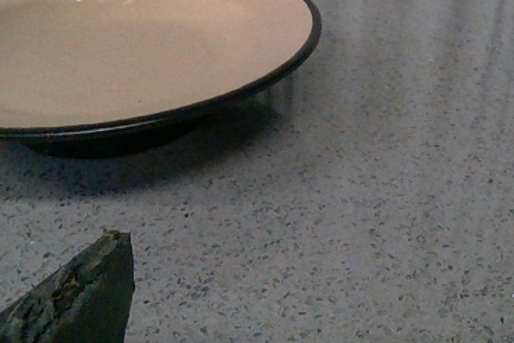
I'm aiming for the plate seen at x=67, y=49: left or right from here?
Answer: Horizontally, the plate seen at x=67, y=49 is offset from the gripper to the left.
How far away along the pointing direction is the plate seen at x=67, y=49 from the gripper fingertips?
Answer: Looking down the gripper's axis, the fingertips are behind the plate seen at x=67, y=49 by 209 mm.
